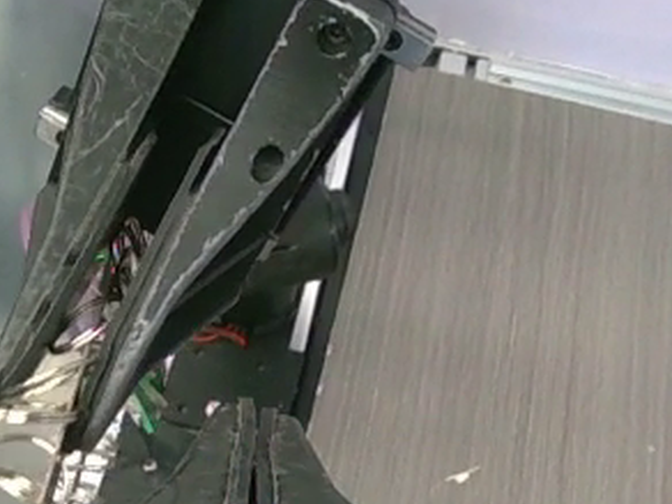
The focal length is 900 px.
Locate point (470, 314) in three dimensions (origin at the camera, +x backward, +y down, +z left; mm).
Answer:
(-616, 43, -90)

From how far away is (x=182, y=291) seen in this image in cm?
21.3

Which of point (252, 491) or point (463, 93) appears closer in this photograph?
point (252, 491)

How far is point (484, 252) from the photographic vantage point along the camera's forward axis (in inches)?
25.27

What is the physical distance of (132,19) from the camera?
207 mm

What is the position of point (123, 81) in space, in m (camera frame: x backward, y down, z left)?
(-0.209, -0.039, 0.050)

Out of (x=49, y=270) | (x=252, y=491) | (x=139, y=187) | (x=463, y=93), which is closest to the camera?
(x=252, y=491)

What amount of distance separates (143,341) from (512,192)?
497 mm

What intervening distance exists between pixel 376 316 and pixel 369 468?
4.15 inches

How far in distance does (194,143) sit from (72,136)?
0.130 ft

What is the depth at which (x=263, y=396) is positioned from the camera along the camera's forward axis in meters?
0.561

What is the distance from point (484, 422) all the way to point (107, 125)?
1.378 feet

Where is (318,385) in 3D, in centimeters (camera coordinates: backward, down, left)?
(-57.8, 8.6, 1.2)

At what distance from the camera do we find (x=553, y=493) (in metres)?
0.559

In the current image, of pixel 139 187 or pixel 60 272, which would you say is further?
pixel 139 187

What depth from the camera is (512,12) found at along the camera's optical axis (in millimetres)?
765

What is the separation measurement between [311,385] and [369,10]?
0.397 m

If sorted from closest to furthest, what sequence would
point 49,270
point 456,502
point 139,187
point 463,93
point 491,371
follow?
point 49,270, point 139,187, point 456,502, point 491,371, point 463,93

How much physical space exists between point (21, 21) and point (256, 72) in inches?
21.32

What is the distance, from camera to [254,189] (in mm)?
214

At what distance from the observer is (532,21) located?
0.771 m

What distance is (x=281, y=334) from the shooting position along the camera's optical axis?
0.583 metres
